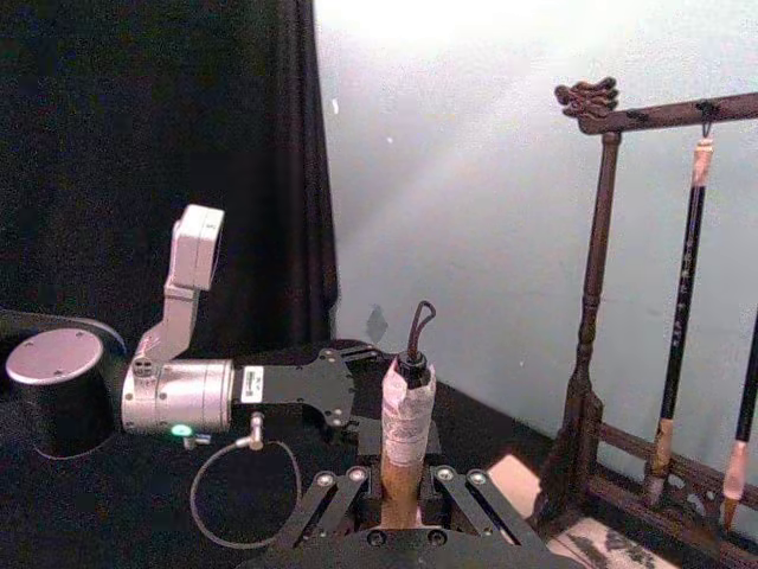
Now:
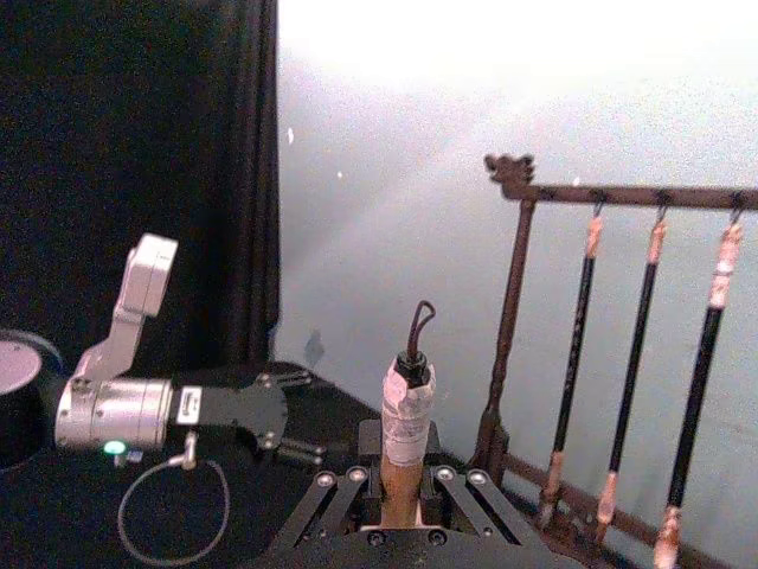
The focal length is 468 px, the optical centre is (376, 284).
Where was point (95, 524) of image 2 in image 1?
[170, 506]
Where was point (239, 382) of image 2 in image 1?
[302, 359]
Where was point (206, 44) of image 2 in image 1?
[243, 16]
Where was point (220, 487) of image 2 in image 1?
[291, 467]
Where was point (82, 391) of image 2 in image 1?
[144, 374]
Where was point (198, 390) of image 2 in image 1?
[260, 369]
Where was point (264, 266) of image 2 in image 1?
[320, 242]
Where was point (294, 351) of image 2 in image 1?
[355, 328]
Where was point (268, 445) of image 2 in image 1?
[336, 422]
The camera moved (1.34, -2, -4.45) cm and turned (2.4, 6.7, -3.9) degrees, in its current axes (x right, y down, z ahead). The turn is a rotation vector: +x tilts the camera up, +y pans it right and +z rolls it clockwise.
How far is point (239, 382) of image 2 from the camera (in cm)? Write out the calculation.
In image 1: (302, 359)
Lens distortion: small
Without the rotation = (302, 359) rotated by (-2.4, -6.7, 3.9) degrees = (238, 374)
Disparity in y = 374 − 382 = -8 px, too small to triangulate
Estimated depth ≈ 84.0 cm
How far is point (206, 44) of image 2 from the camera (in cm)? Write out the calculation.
In image 1: (243, 16)
Lens distortion: small
Without the rotation = (243, 16) rotated by (-2.4, -6.7, 3.9) degrees = (204, 21)
Disparity in y = 21 − 44 = -23 px
Pixels from centre = 21 − 284 = -263 px
Depth = (focal length × move down − pixels from centre × move ahead) ÷ disparity = (468 × (-2) − (-263) × (-4.45)) ÷ (-23) = (-936 − 1170.35) ÷ (-23) = -2106.35 ÷ (-23) = 91.6 cm
